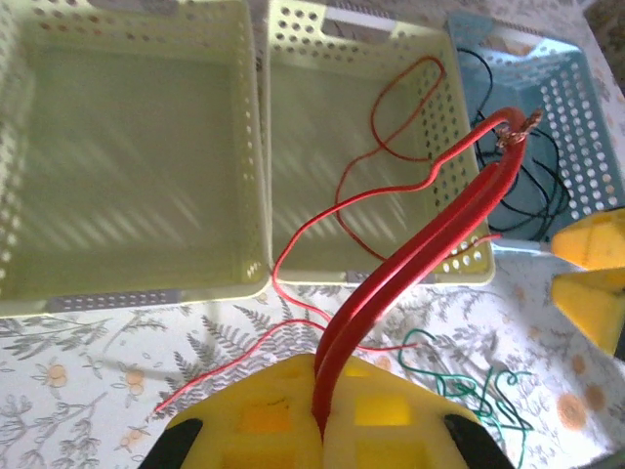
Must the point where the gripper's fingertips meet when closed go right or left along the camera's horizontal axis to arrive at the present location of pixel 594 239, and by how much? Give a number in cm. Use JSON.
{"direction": "right", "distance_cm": 16.9}

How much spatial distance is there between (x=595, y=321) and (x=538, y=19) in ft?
2.144

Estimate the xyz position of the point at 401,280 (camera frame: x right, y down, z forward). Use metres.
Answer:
(0.015, 0.008, 0.067)

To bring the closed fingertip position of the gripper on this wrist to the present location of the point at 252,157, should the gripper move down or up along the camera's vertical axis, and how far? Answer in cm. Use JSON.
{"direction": "up", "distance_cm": 9.8}

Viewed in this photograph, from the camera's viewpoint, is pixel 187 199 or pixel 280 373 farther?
pixel 187 199

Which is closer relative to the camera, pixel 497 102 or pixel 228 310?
pixel 228 310

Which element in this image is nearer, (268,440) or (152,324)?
(268,440)

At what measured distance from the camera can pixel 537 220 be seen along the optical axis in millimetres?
487

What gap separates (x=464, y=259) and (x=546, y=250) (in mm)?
83

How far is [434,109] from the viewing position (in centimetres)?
42.6

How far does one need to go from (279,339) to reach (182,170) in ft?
0.618

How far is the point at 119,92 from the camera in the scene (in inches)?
14.95

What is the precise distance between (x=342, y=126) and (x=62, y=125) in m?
0.285

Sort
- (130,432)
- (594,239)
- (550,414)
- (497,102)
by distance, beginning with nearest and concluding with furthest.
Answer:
1. (594,239)
2. (130,432)
3. (550,414)
4. (497,102)

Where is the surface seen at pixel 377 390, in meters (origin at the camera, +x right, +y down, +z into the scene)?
(0.012, 0.030, 0.072)

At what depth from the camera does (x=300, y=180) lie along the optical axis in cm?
40.6

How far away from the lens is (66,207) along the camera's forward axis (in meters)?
0.332

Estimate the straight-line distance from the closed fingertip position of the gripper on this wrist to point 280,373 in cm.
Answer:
1.6

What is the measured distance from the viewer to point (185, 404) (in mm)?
315

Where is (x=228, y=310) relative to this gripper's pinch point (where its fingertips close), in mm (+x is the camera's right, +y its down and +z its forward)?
(-82, 34, 255)

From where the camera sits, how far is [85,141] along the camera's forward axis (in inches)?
13.97

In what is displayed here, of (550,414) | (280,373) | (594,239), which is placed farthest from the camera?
(550,414)

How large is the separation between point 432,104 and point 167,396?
400 mm

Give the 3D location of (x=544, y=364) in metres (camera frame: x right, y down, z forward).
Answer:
(0.259, 0.147, 0.426)

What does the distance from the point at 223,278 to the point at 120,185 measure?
0.129 m

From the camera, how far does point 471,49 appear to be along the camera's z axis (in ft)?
1.605

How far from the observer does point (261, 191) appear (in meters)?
0.300
